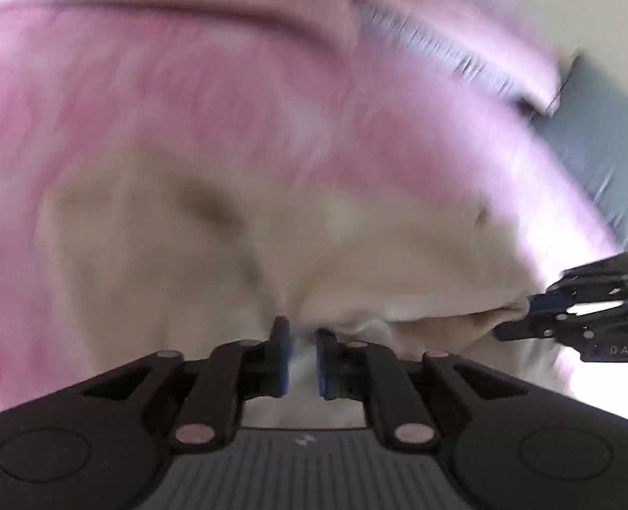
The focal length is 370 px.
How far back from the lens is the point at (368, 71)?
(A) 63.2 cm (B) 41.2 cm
B

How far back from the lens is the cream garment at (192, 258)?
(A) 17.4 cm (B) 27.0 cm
A

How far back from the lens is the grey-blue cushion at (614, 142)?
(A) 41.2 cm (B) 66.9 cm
B

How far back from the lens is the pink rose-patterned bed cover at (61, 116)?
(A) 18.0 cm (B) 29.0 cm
A

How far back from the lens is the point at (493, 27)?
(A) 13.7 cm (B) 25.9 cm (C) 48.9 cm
C

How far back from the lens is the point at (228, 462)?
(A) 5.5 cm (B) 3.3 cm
A

